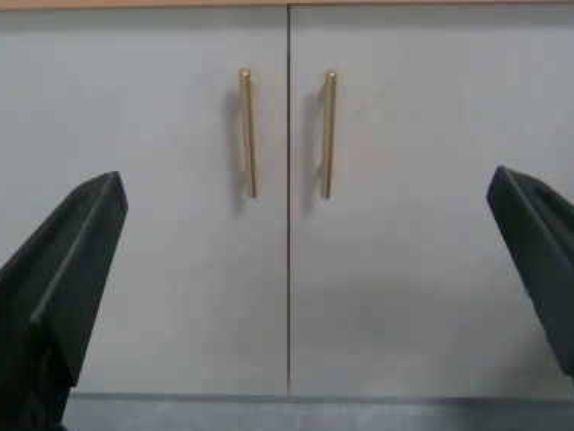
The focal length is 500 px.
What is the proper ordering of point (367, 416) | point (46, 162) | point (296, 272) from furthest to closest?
1. point (367, 416)
2. point (296, 272)
3. point (46, 162)

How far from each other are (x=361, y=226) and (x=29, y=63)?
0.404 m

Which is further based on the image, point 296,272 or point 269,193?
point 296,272

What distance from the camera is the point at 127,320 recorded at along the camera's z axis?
73.5 centimetres

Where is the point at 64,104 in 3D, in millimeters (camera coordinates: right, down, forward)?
(-231, -115, 508)

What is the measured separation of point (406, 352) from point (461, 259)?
209 mm

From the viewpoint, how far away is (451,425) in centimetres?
92.6

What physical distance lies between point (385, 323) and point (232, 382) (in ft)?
0.938

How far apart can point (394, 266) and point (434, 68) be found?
275 mm

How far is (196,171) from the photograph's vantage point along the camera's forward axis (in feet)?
1.841

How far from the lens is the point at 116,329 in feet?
2.454

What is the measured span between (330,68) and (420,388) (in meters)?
0.601

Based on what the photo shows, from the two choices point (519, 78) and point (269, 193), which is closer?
point (519, 78)

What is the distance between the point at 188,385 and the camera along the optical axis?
0.847 meters

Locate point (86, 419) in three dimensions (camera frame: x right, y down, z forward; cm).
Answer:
(-38.0, 38.6, 93.4)

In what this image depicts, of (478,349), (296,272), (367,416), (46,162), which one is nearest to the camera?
(46,162)

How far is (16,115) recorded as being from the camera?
0.517 meters

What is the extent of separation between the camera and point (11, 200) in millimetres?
591

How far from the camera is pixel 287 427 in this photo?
92.4cm

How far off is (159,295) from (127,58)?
347 mm

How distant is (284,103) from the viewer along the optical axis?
19.96 inches

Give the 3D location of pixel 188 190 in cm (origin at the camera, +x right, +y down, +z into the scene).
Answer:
(-11.5, -2.9, 57.9)

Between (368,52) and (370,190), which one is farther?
(370,190)
